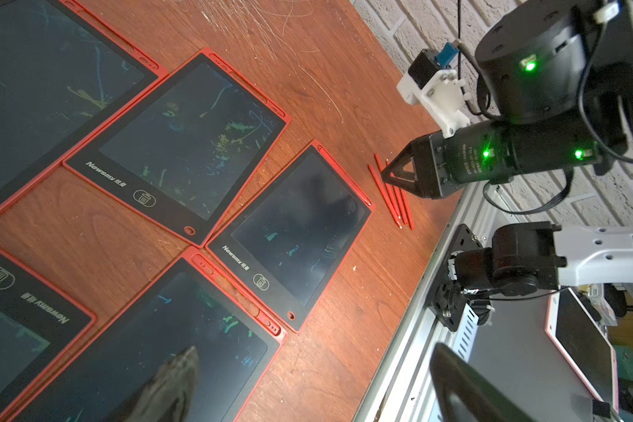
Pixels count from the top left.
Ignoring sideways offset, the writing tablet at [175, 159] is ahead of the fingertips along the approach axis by 8.0 inches.
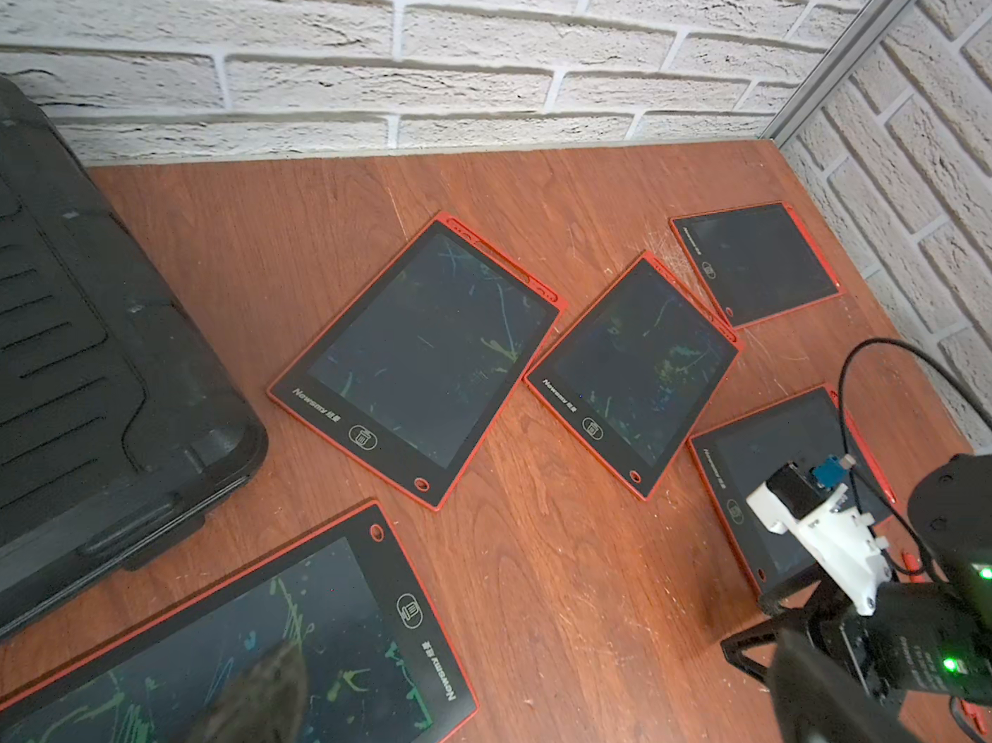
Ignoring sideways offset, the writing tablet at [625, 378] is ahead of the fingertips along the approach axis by 13.0 inches.
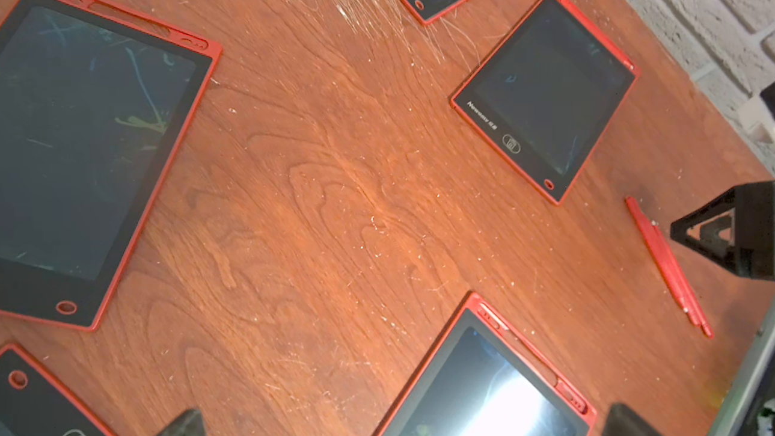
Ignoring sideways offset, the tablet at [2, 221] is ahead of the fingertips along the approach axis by 6.4 inches.
